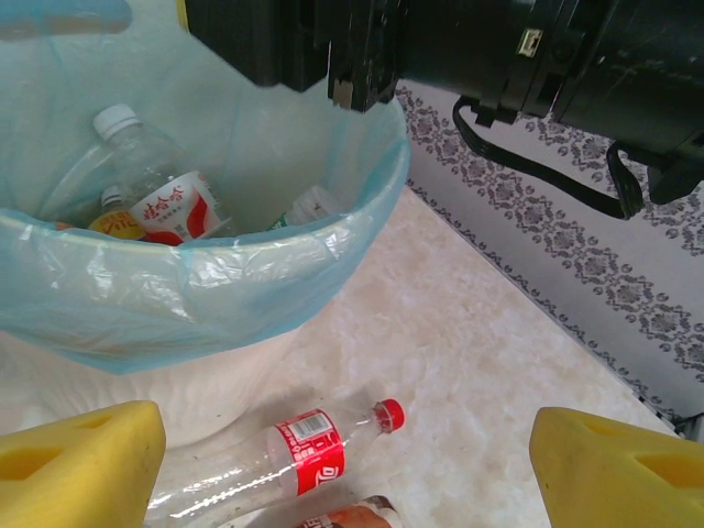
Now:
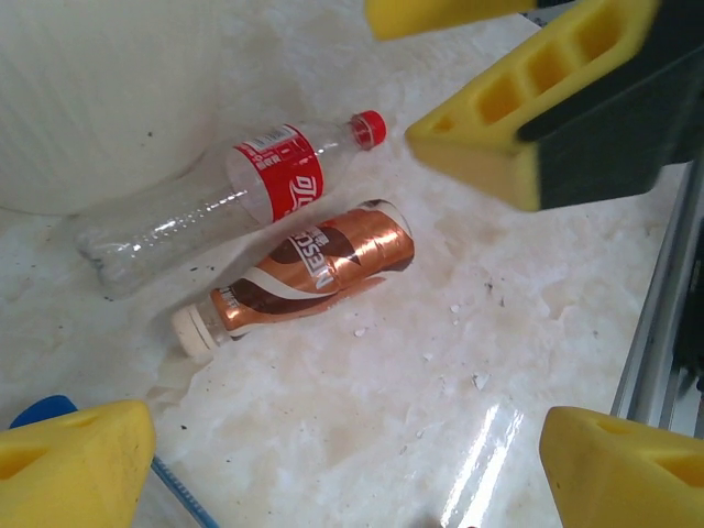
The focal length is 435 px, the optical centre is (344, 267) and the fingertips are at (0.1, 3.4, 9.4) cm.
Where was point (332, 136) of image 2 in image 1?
[360, 417]
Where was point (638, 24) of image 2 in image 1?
out of view
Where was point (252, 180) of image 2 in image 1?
[287, 464]
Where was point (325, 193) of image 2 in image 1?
[343, 473]
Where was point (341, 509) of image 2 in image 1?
out of view
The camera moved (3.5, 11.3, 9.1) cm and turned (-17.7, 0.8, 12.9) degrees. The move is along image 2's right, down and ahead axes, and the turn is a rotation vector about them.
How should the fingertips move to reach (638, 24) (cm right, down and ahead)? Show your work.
Match in image 1: out of view, so can't triangulate
Depth by eye ≈ 8.2 cm
Right of the camera = (x - centre x) * depth / focal length = (638 - 344) * 8.2 / 435 = 5.5 cm
Down from the camera = (y - centre y) * depth / focal length = (24 - 267) * 8.2 / 435 = -4.6 cm
From the fingertips = (right, down, depth) - fingertips = (5.5, -4.6, 8.2) - (0.1, 3.4, 9.4) = (5.4, -8.0, -1.2) cm
If I closed now, would that point be between the fingertips? no
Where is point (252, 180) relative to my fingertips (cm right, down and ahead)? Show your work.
Match in image 1: (287, 464)
Lens distortion: small
Without the rotation = (287, 464) rotated by (17.7, -0.8, -12.9) degrees = (313, 326)
Parallax in y = 326 - 180 = 146 px
Pixels from centre = 326 - 267 = 59 px
Depth = (focal length * move down - pixels from centre * move ahead) / parallax = (435 * 11.3 - 59 * 9.1) / 146 = (4915.5 - 536.9) / 146 = 4378.6 / 146 = 30.0 cm
Right of the camera = (x - centre x) * depth / focal length = (252 - 344) * 30.0 / 435 = -6.3 cm
Down from the camera = (y - centre y) * depth / focal length = (180 - 267) * 30.0 / 435 = -6.0 cm
From the fingertips = (right, down, depth) - fingertips = (-6.3, -6.0, 30.0) - (0.1, 3.4, 9.4) = (-6.4, -9.4, 20.6) cm
If I closed now, would that point be between the fingertips? no
